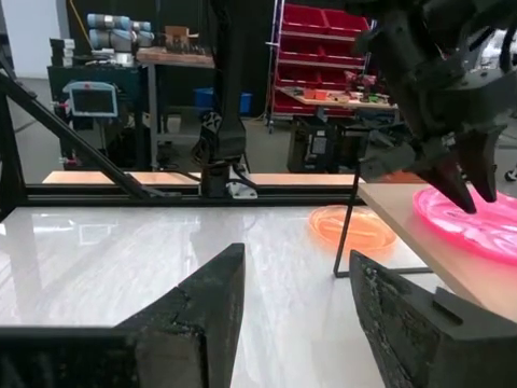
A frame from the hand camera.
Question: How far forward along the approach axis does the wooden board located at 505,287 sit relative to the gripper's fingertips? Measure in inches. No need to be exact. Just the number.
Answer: 5

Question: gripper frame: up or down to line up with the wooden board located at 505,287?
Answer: down

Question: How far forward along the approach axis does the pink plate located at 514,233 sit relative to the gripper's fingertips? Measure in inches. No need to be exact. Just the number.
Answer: 8

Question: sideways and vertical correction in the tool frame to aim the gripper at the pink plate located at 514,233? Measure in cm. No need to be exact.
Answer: right 24, then down 10

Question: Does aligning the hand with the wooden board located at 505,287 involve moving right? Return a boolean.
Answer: True

